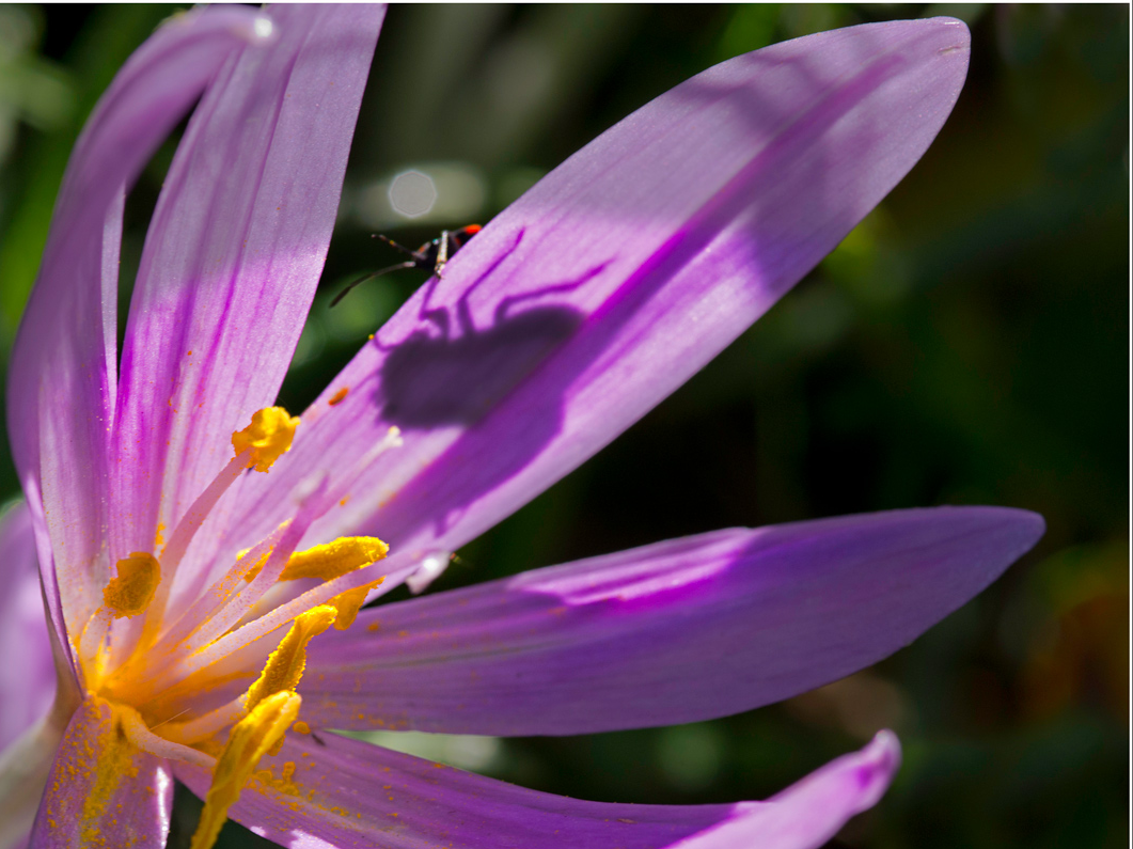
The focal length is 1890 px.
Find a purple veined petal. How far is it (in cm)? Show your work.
Location: (616, 281)
Endpoints: (232, 543), (960, 25)
Size in the image = sqrt((960 - 232)^2 + (543 - 25)^2) = 893 px
Real size ≈ 4.1 cm
Depth = focal length * real size / size in the image = 1890 * 4.1 / 893 = 8.7 cm
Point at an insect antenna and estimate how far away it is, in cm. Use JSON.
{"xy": [370, 277], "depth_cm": 9.1}
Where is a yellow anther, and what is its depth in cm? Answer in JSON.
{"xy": [240, 766], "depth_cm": 7.9}
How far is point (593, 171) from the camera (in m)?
0.086
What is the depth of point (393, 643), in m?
0.088
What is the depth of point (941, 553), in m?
0.086
